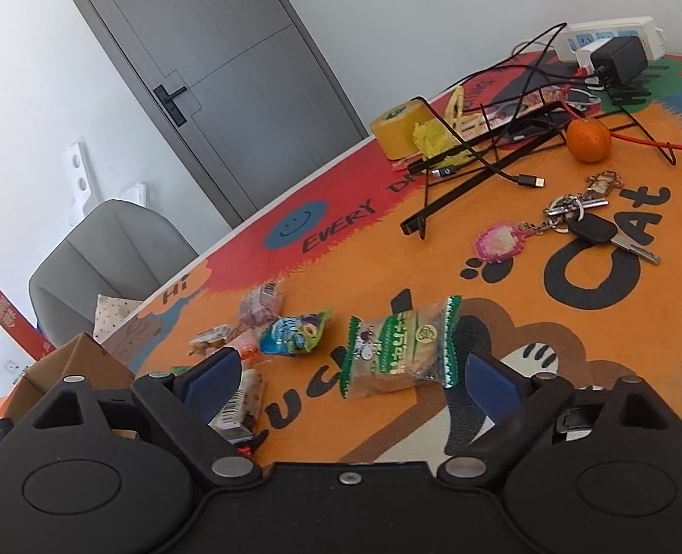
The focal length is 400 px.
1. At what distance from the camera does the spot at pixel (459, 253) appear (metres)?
0.300
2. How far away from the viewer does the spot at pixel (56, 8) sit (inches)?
47.9
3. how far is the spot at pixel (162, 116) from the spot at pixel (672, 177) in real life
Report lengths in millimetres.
1962
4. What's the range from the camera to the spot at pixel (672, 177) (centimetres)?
22.0
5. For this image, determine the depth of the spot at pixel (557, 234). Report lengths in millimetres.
255
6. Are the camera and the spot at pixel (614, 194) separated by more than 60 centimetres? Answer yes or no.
No.
